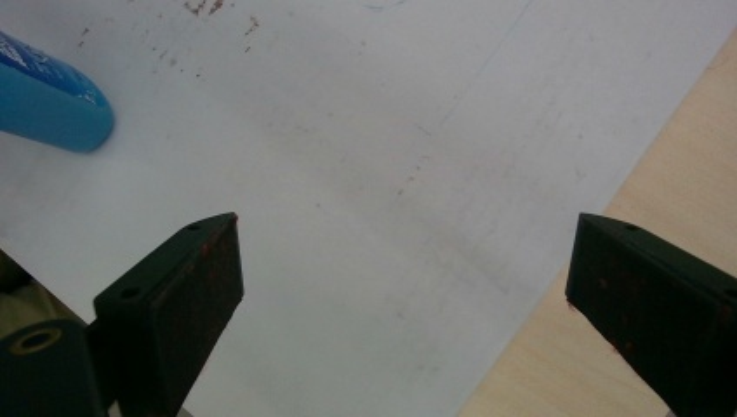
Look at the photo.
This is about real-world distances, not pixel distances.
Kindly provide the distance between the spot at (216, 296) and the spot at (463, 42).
approx. 24.6 centimeters

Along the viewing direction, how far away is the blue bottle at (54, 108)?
approx. 22.5 centimeters

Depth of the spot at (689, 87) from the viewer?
approx. 25.2 centimeters

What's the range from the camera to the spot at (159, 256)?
approx. 7.4 centimeters

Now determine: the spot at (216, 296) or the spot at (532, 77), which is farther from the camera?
the spot at (532, 77)

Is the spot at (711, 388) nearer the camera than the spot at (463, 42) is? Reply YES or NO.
YES

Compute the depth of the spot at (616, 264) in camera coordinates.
approx. 7.9 centimeters

